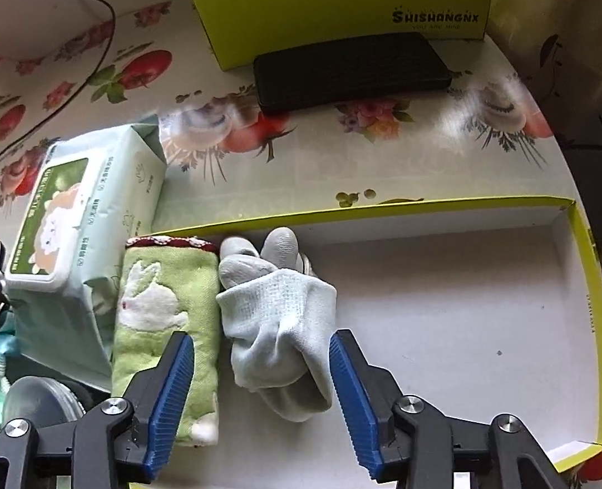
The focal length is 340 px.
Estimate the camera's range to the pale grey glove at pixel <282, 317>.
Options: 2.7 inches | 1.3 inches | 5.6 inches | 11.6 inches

5.6 inches

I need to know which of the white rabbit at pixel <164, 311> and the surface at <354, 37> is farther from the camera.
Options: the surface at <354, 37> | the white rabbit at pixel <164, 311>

the surface at <354, 37>

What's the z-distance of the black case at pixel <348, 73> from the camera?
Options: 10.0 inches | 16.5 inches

10.0 inches

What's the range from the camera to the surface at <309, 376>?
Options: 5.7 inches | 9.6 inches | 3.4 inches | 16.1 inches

5.7 inches

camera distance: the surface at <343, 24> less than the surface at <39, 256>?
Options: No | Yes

No

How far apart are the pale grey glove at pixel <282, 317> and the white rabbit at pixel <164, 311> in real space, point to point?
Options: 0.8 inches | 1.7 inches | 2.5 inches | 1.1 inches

2.5 inches

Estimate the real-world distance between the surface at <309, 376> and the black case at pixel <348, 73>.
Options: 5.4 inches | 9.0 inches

9.0 inches

